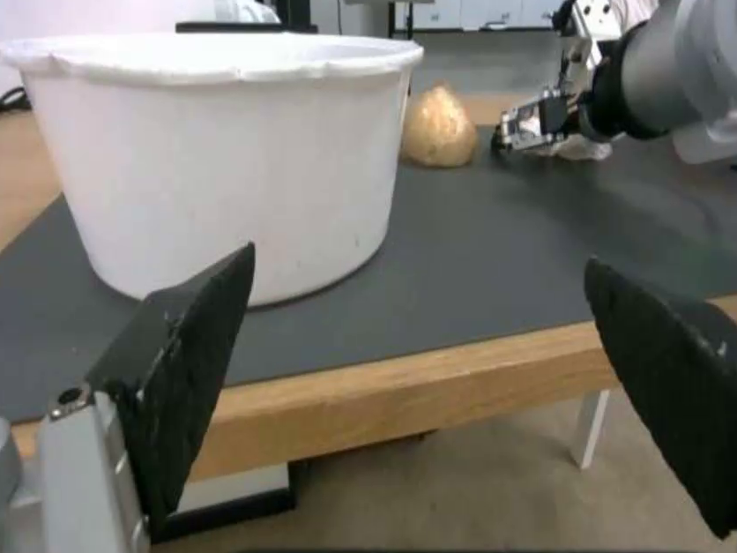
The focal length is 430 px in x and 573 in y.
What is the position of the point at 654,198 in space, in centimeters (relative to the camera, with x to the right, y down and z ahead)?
(24.3, -4.9, 35.1)

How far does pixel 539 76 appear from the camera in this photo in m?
3.178

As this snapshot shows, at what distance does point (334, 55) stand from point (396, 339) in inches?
8.01

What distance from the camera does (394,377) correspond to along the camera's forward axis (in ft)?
0.639

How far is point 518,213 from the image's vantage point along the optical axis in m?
0.328

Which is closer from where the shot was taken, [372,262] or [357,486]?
[372,262]

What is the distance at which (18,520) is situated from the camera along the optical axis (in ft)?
0.237

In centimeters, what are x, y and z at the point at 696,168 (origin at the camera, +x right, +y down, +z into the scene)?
(33.0, -8.2, 41.4)

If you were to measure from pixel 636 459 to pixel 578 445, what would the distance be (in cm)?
17.2

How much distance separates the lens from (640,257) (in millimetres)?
272

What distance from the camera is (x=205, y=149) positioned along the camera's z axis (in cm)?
17.9

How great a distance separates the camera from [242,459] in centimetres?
19.1

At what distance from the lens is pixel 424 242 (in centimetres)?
29.0

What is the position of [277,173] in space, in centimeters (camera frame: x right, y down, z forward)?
(-4.0, -3.5, 19.3)

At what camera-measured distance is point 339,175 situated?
0.700 ft

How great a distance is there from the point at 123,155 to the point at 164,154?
0.060 ft

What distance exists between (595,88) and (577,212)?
0.265 ft

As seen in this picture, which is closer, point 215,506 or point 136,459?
point 136,459

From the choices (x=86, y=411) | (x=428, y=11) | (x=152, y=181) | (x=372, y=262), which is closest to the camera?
(x=86, y=411)

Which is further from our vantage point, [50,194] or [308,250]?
[50,194]

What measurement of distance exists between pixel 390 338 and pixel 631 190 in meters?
0.282

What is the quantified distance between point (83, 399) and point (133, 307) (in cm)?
16.3

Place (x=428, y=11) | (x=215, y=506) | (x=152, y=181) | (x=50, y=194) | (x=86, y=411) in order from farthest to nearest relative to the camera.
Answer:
1. (x=428, y=11)
2. (x=215, y=506)
3. (x=50, y=194)
4. (x=152, y=181)
5. (x=86, y=411)
